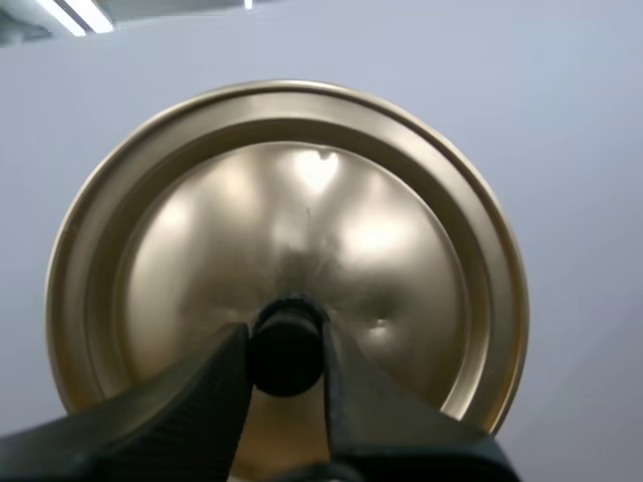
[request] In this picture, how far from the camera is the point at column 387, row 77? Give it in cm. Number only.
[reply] 37.4
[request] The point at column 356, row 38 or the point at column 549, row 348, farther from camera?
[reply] point at column 549, row 348
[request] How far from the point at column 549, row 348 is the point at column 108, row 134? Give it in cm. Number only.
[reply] 50.6
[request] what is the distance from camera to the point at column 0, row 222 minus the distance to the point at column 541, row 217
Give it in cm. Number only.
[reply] -7.6
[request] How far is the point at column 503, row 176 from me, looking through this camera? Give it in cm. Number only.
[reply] 40.5
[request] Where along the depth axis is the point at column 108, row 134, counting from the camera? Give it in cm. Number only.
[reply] 34.6
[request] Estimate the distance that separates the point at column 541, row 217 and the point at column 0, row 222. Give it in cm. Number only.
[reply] 52.5
